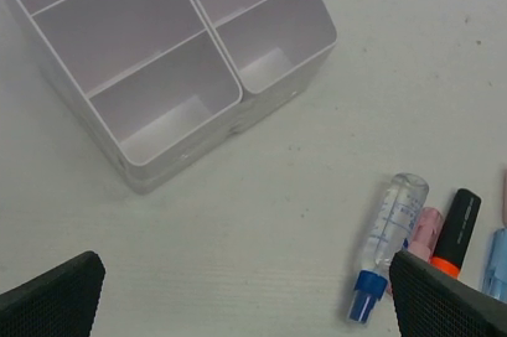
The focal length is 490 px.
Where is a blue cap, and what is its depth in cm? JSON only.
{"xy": [371, 285], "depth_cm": 36.8}
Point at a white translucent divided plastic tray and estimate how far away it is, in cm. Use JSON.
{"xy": [175, 19], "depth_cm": 32.9}
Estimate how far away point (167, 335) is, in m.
0.352
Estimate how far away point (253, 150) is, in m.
0.406
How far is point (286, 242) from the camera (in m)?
0.390
